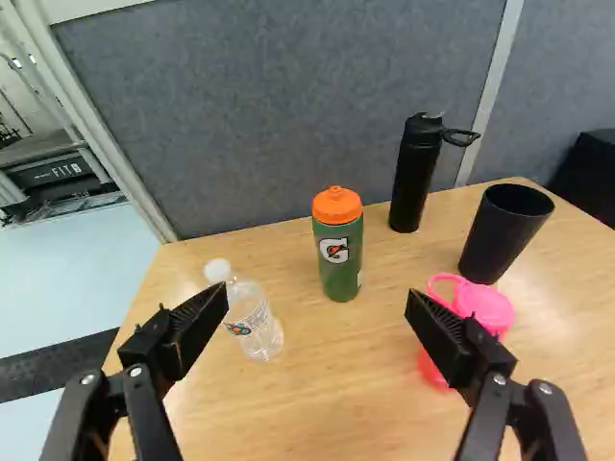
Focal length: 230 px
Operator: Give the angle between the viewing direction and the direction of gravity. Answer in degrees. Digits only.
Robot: 52
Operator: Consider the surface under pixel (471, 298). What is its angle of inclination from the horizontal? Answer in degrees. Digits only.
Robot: 4
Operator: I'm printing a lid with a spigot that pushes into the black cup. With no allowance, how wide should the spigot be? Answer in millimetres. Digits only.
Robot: 85
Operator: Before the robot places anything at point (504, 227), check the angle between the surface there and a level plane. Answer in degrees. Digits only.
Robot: 83
